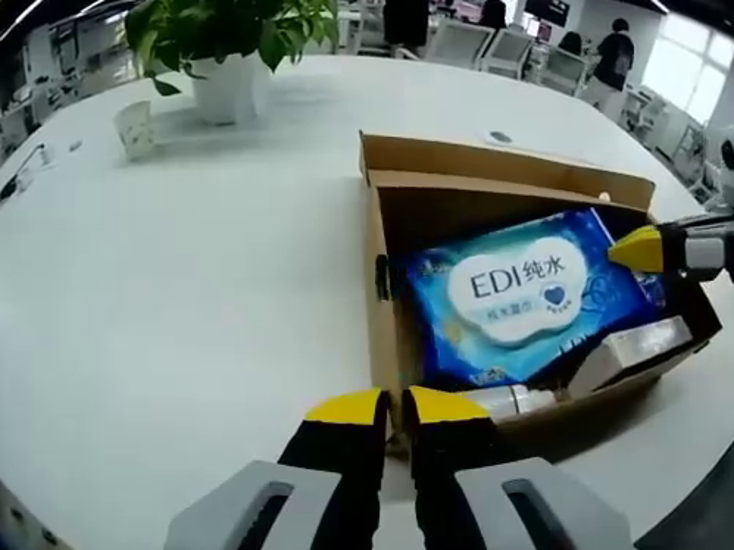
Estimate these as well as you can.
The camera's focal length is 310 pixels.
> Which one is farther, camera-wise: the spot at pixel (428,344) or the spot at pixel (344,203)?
The spot at pixel (344,203)
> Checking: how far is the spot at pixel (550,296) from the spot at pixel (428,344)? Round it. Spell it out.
Nine centimetres
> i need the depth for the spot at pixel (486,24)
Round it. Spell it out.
One hundred eighty-eight centimetres
